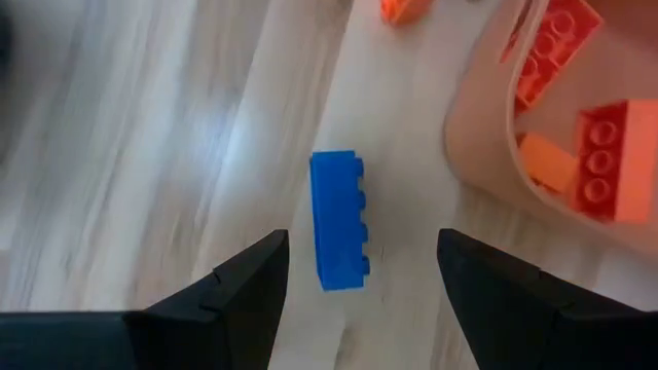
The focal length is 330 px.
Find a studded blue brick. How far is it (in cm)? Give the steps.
Location: (339, 220)
Opposite edges: (335, 150), (344, 289)
Span in pixels = √((344 - 335)² + (289 - 150)²) = 139 px
Actual span ≈ 6.6 cm
Depth = focal length × actual span / span in pixels = 330 × 6.6 / 139 = 15.7 cm
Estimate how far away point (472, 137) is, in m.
0.15
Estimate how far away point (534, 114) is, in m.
0.20
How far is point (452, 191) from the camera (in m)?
0.20
